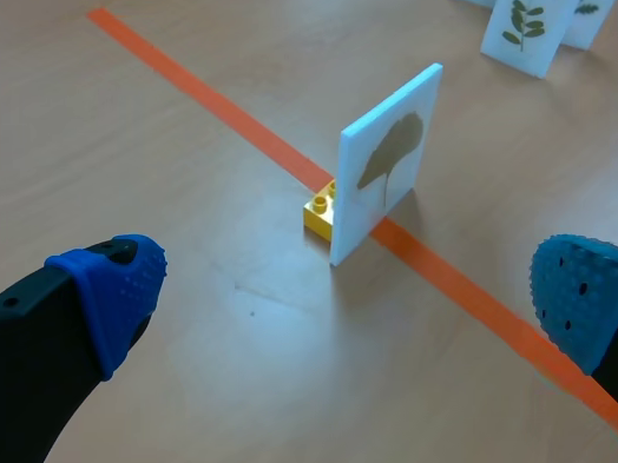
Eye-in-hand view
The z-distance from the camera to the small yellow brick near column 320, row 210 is 295 mm.
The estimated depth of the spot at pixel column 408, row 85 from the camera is 246 mm.
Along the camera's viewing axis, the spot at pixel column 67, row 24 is 440 mm out.
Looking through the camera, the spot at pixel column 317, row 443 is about 233 mm away.
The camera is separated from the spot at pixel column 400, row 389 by 248 mm.
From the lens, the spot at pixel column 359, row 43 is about 430 mm away.
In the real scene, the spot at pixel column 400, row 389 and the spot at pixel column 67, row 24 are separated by 441 mm, point to point.
